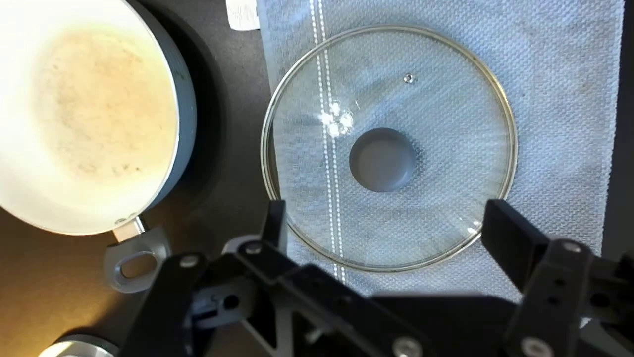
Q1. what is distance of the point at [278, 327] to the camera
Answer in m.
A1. Roughly 0.099 m

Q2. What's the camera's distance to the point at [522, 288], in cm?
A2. Roughly 13.2 cm

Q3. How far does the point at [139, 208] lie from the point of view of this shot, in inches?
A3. Roughly 16.8 in

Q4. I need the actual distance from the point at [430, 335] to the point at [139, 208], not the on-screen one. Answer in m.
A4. Roughly 0.417 m

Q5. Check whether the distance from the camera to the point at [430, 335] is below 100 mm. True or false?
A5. True

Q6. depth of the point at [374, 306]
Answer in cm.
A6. Roughly 8.2 cm

